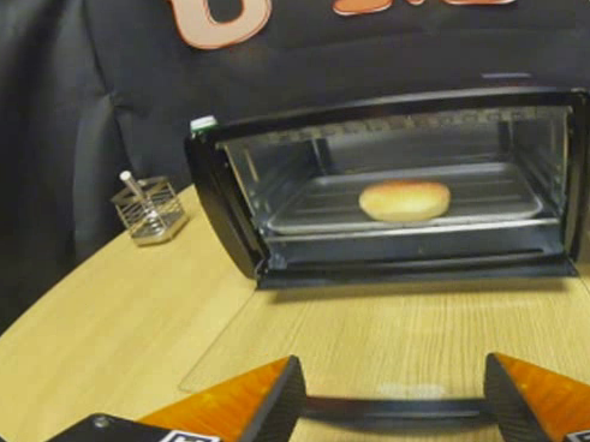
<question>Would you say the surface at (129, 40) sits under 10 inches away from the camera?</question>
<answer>no</answer>
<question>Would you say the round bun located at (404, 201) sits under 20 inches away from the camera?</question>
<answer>yes</answer>
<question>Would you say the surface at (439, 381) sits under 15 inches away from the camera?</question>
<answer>yes</answer>
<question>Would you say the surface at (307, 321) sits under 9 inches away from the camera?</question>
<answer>no</answer>
